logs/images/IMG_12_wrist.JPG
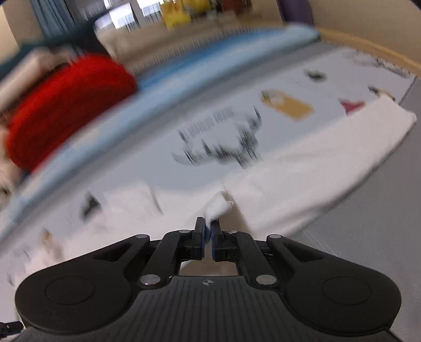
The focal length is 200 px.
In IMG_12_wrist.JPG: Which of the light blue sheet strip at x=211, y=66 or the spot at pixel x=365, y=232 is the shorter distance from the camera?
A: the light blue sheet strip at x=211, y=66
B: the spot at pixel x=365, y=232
B: the spot at pixel x=365, y=232
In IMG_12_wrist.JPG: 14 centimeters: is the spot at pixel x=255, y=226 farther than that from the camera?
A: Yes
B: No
A: Yes
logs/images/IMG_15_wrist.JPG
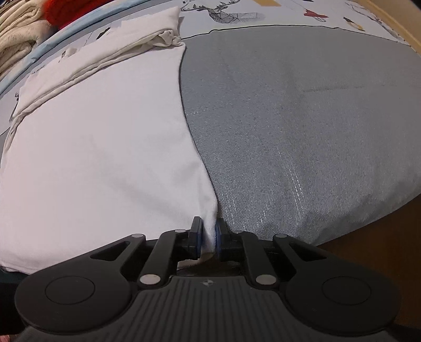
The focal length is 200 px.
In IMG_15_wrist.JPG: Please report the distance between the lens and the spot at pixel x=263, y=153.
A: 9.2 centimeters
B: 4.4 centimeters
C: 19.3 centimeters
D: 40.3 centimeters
C: 19.3 centimeters
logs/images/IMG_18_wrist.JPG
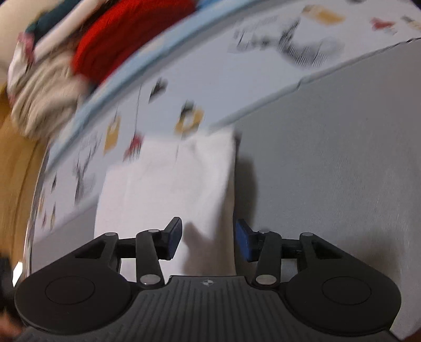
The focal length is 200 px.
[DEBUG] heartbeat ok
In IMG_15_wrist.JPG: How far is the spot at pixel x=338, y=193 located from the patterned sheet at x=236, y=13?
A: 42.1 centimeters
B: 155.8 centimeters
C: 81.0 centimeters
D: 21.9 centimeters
A: 42.1 centimeters
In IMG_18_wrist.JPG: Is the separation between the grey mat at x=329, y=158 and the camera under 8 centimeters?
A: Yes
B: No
B: No
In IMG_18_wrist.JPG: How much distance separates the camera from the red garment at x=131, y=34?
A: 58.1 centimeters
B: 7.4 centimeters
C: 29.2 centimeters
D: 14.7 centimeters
A: 58.1 centimeters
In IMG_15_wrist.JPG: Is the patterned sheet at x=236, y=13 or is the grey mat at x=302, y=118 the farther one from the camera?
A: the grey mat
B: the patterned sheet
B: the patterned sheet
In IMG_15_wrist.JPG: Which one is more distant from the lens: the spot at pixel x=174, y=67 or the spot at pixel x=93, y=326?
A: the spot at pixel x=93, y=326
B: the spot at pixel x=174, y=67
B: the spot at pixel x=174, y=67
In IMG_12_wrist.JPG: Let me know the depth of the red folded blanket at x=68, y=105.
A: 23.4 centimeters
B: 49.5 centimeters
B: 49.5 centimeters
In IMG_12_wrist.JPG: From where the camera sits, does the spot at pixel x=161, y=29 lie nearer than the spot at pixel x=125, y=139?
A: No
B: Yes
A: No
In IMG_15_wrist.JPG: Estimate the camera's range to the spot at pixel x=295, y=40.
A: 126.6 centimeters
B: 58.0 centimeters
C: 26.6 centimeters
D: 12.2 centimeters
C: 26.6 centimeters
